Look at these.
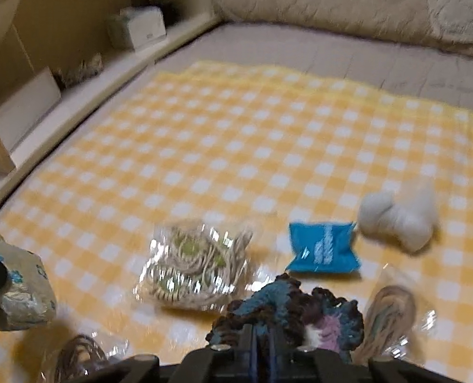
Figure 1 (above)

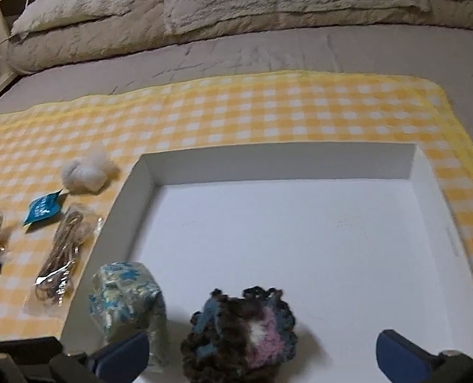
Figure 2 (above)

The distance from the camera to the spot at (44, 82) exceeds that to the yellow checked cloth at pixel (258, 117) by 0.312 metres.
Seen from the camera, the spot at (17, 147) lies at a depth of 0.581 metres.
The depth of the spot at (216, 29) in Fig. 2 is 0.822 metres.
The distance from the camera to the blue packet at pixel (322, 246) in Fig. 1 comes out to 0.288 metres.
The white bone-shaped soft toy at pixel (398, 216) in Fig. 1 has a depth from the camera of 0.280 metres.
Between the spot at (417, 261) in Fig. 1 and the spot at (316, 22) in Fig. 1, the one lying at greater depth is the spot at (316, 22) in Fig. 1.
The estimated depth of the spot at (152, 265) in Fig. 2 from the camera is 0.333 metres.
